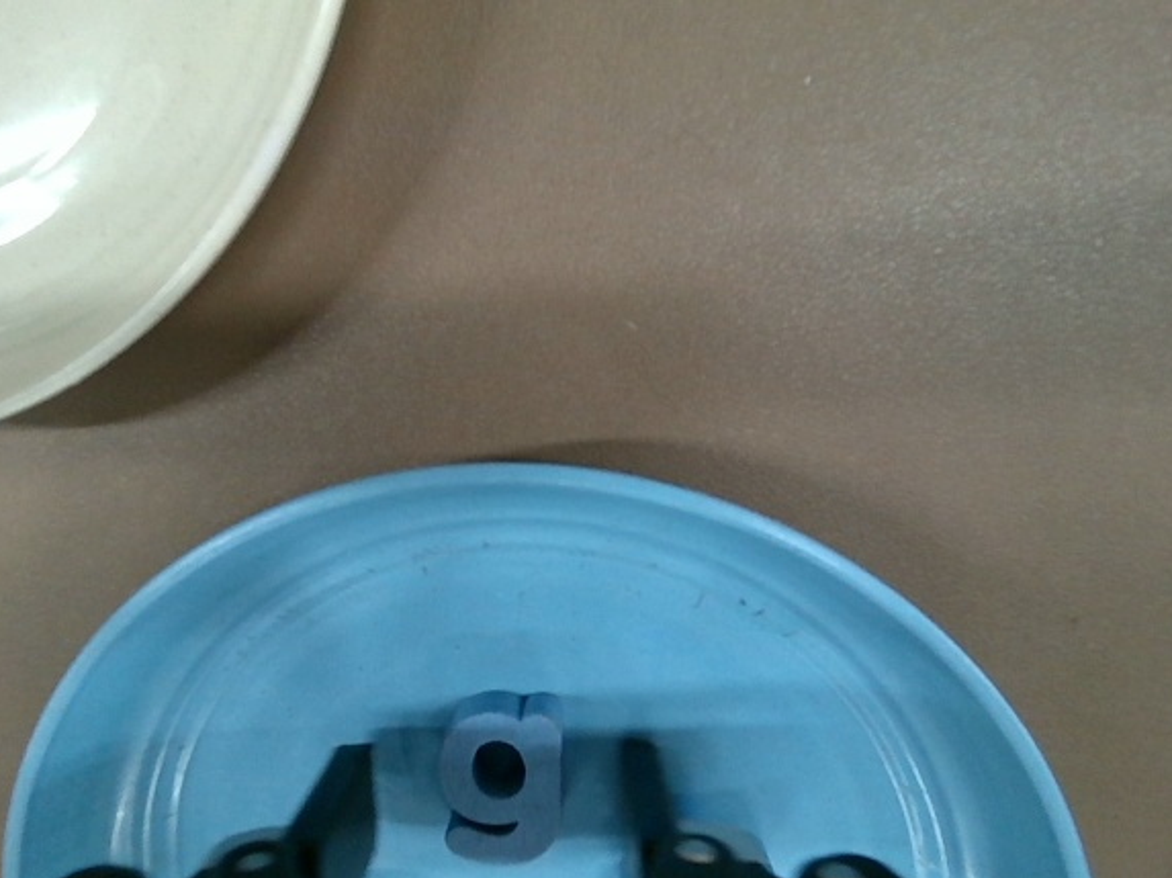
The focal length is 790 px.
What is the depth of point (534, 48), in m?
0.131
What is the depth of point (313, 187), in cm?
13.9
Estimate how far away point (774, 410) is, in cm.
14.1
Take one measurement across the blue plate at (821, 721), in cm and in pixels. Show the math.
Physical span ≈ 16.4 cm
Edges: (39, 723), (1019, 723)
Span in pixels = 1019 - 39 = 980 px
